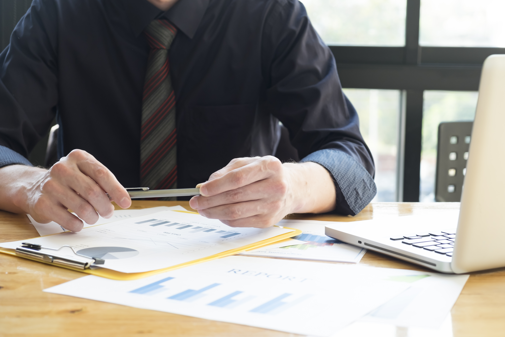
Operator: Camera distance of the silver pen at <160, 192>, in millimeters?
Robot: The camera is 796 millimeters from the silver pen at <160, 192>.
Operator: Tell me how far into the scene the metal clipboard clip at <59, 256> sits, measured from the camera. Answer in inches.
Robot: 27.6 inches from the camera.
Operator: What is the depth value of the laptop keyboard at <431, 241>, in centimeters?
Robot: The camera is 74.8 centimeters from the laptop keyboard at <431, 241>.
